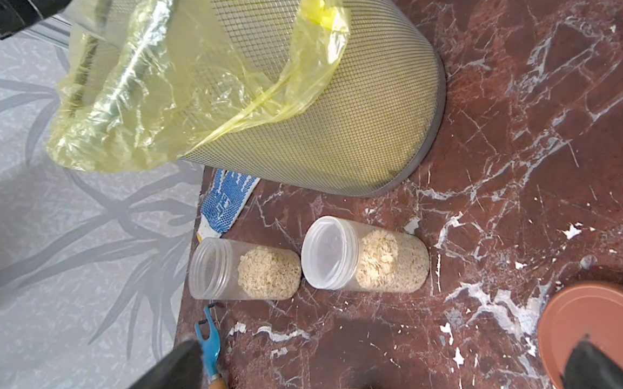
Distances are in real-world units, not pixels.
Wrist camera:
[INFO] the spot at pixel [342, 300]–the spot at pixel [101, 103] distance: 12.5 inches
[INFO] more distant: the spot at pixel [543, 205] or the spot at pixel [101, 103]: The spot at pixel [543, 205]
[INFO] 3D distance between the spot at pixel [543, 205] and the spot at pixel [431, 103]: 5.8 inches
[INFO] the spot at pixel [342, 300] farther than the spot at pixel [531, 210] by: 6.3 inches
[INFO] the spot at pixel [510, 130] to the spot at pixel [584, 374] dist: 11.0 inches
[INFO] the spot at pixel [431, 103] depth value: 14.3 inches
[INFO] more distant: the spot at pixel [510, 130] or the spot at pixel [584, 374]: The spot at pixel [510, 130]
